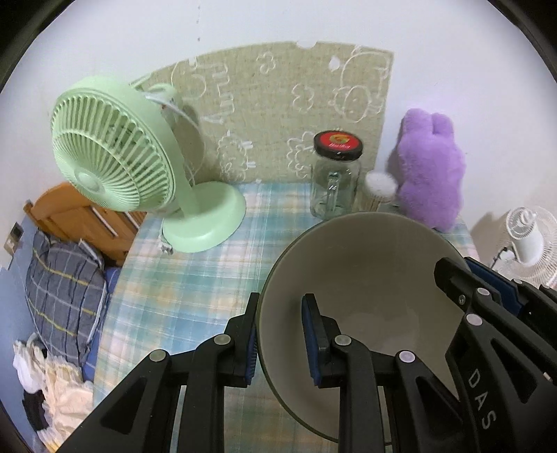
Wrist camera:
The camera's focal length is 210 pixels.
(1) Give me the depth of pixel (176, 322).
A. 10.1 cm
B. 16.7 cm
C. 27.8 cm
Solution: C
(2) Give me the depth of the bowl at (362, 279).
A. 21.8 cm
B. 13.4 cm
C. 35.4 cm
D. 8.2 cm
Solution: B
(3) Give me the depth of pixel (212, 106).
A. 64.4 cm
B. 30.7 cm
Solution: B
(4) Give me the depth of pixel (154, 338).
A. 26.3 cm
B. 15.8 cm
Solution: A
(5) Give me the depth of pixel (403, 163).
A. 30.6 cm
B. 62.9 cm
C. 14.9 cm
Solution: A
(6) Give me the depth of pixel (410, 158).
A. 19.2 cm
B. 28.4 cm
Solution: B
